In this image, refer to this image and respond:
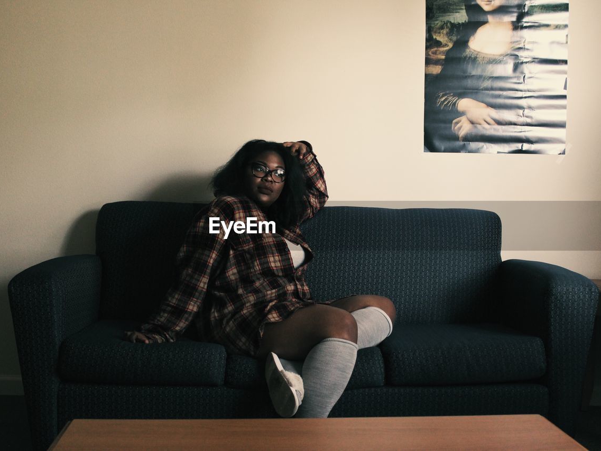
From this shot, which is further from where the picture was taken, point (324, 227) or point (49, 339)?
point (324, 227)

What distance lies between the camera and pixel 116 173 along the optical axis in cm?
217

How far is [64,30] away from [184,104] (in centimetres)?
61

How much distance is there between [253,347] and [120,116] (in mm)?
1280

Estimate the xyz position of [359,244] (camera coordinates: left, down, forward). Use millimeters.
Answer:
(-240, 78, 1978)

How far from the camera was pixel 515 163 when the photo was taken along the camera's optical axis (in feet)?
7.39

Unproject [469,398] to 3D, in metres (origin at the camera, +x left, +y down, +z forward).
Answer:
(-0.52, 0.54, 1.50)

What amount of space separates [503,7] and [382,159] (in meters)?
0.89

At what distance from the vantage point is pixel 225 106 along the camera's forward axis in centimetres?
217

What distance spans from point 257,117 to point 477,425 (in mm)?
1611

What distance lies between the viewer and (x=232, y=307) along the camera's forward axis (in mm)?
1574

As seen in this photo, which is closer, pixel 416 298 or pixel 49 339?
pixel 49 339

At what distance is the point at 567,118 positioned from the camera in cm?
225

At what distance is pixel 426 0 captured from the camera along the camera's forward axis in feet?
7.20

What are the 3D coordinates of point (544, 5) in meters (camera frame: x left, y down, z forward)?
(-1.12, -1.01, 2.23)

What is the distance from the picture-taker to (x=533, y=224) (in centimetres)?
227

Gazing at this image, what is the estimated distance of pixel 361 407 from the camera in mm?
1465

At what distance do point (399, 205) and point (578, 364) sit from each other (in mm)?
974

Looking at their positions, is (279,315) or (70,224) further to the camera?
(70,224)

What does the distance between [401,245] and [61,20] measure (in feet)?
5.82

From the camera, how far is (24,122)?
2123 mm
